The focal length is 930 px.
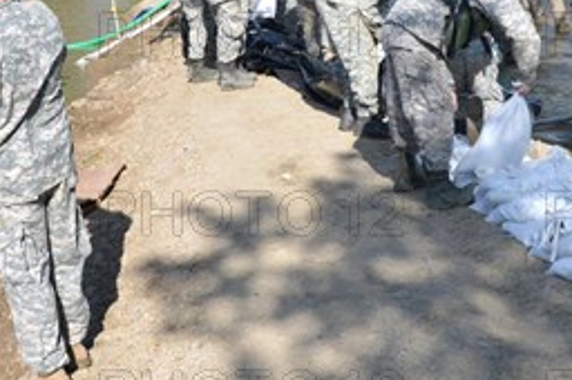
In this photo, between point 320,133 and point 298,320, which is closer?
point 298,320

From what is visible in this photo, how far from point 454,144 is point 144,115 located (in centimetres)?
391

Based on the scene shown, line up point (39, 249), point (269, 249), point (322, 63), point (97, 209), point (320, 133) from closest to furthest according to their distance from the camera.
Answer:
point (39, 249) → point (269, 249) → point (97, 209) → point (320, 133) → point (322, 63)

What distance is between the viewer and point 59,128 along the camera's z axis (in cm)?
405

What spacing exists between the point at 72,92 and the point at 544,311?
966cm

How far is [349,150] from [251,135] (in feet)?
3.33

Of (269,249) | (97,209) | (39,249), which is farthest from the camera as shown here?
(97,209)

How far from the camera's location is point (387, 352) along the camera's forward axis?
4.19 meters

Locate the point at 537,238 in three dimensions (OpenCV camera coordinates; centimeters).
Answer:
(136, 26, 507)

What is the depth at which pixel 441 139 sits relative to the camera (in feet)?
19.1

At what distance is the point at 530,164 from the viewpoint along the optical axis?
19.2ft

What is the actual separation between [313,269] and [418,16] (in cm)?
169

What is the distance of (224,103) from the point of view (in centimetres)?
906

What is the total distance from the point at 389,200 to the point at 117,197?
80.4 inches

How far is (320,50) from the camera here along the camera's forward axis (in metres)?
10.1

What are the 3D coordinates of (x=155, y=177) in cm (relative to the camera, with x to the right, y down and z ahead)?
(-99, -10, 714)

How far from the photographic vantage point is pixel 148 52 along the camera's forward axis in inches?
548

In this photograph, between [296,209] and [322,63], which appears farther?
[322,63]

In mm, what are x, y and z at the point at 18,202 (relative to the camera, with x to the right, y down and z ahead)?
(-1109, 46, 3953)

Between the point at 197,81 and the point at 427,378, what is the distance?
6689mm

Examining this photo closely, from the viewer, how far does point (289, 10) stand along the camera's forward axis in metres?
12.1

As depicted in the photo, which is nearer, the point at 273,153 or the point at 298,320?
the point at 298,320

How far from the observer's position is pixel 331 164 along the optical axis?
6918mm
